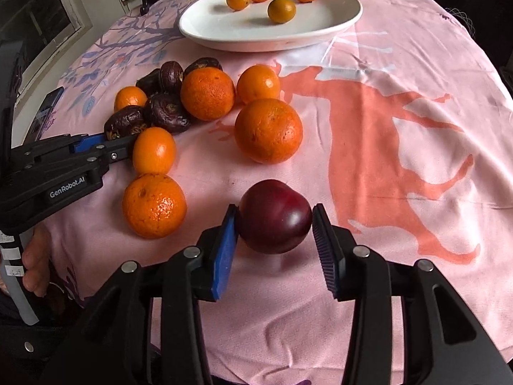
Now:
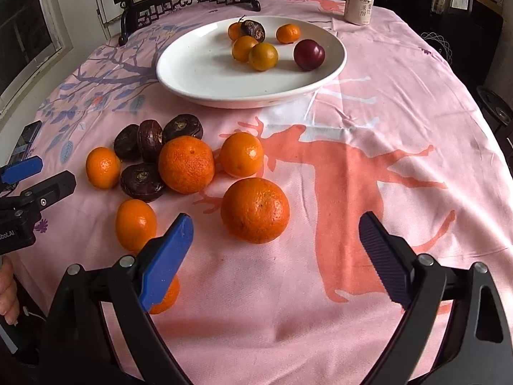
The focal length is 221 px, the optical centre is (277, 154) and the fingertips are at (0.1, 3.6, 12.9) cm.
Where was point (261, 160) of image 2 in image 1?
[277, 91]
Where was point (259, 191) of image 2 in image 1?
[271, 106]
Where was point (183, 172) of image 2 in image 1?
[206, 93]
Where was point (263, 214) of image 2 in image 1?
[275, 127]
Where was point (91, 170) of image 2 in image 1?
[119, 104]
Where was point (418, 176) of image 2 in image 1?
[434, 117]
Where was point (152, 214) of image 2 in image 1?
[172, 143]
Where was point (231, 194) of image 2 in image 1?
[244, 111]
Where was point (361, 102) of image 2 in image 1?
[377, 51]
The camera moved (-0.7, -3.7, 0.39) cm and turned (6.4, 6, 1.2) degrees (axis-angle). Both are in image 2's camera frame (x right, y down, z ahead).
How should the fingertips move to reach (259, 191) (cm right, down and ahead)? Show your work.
In image 1: (271, 106)
Lens distortion: small
With the camera's turn undone = (271, 106) rotated by (-6.4, -6, -1.2) degrees = (247, 131)
Parallax in y = 131 - 191 = -60 px
Pixels from centre = 131 - 154 = -23 px
Depth = (focal length · move down - pixels from centre · move ahead) / parallax = (221 · (-3.7) - (-23) · 0.39) / (-60) = (-817.7 - (-8.97)) / (-60) = -808.73 / (-60) = 13.5 cm
Right of the camera = (x - centre x) · depth / focal length = (259 - 277) · 13.5 / 221 = -1.1 cm
Down from the camera = (y - centre y) · depth / focal length = (191 - 154) · 13.5 / 221 = 2.3 cm
Offset = (right, down, depth) - fingertips = (-1.1, 2.3, 13.5) - (0.1, 3.6, 12.9) = (-1.2, -1.3, 0.6) cm
Between the fingers? maybe
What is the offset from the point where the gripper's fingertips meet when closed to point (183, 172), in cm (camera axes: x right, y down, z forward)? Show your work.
In image 1: (206, 93)
Lens distortion: too large to triangulate
Depth by eye ≈ 14.8 cm
Right of the camera ≈ -6.8 cm
Down from the camera ≈ 1.3 cm
Offset = (right, down, depth) - fingertips = (-6.8, 1.3, 14.8) - (0.1, 3.6, 12.9) = (-6.9, -2.3, 1.9) cm
Between the fingers? no
